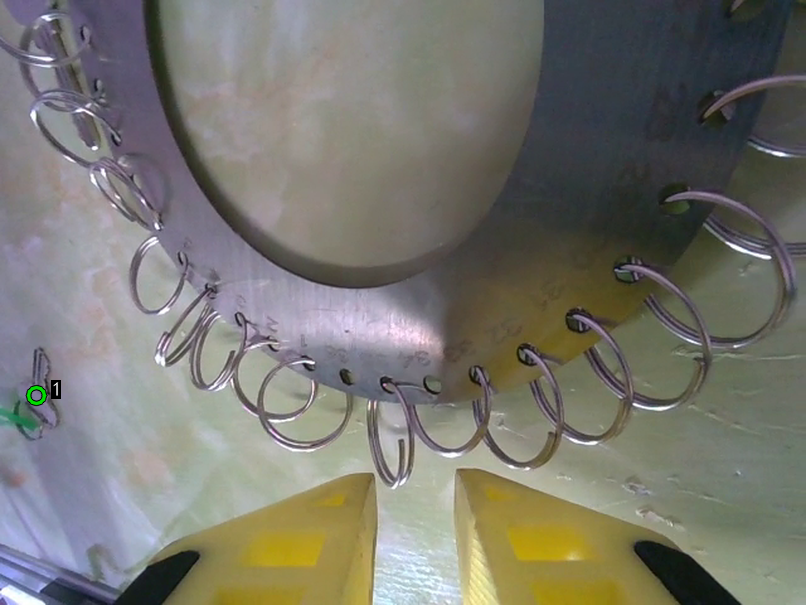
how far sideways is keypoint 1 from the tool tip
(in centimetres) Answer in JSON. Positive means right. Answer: {"right_cm": -18.0}
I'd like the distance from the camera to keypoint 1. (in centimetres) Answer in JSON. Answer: {"answer_cm": 23.4}
